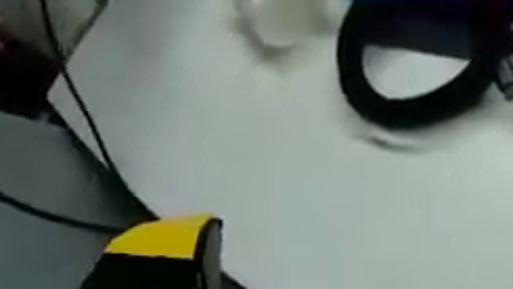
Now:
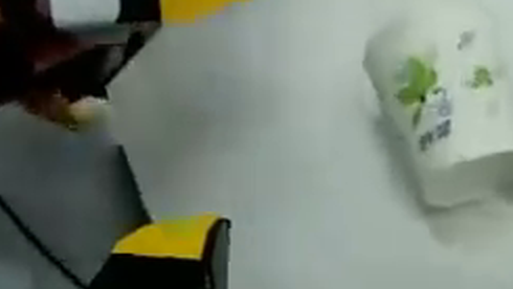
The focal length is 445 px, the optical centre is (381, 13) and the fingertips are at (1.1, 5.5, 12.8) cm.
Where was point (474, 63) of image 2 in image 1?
out of view
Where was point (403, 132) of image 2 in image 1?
[247, 14]
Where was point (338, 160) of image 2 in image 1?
[213, 54]
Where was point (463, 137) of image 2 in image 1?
out of view
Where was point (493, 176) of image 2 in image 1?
[306, 23]
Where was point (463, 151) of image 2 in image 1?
out of view
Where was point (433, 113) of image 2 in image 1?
out of view
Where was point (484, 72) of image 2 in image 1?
out of view
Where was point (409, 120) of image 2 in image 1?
out of view
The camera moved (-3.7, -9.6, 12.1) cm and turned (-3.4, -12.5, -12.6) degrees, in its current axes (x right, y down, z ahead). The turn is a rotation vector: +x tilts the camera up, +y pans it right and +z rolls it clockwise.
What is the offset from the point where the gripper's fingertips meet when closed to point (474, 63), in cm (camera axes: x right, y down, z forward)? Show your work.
In image 1: out of view, so can't triangulate
Estimated depth ≈ 19.3 cm
Right of the camera = (x - centre x) * depth / focal length = (474 - 381) * 19.3 / 445 = 4.0 cm
Down from the camera = (y - centre y) * depth / focal length = (63 - 13) * 19.3 / 445 = 2.2 cm
From the fingertips = (right, down, depth) - fingertips = (4.0, 2.2, 19.3) - (1.1, 5.5, 12.8) = (2.9, -3.3, 6.5) cm
Would closing now pinch that exact spot? no
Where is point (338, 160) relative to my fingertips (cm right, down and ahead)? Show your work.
In image 1: (213, 54)
Lens distortion: small
Corrected for the turn = (213, 54) rotated by (3.4, 12.5, 12.6) degrees = (315, 1)
Parallax in y = 1 - 160 = -159 px
Pixels from centre = 1 - 13 = -12 px
Depth = (focal length * move down - pixels from centre * move ahead) / parallax = (445 * (-9.6) - (-12) * 12.1) / (-159) = (-4272 - (-145.2)) / (-159) = -4126.8 / (-159) = 26.0 cm
Right of the camera ≈ -2.6 cm
Down from the camera ≈ 8.9 cm
From the fingertips = (right, down, depth) - fingertips = (-2.6, 8.9, 26.0) - (1.1, 5.5, 12.8) = (-3.7, 3.4, 13.2) cm
Would closing now pinch that exact spot? no
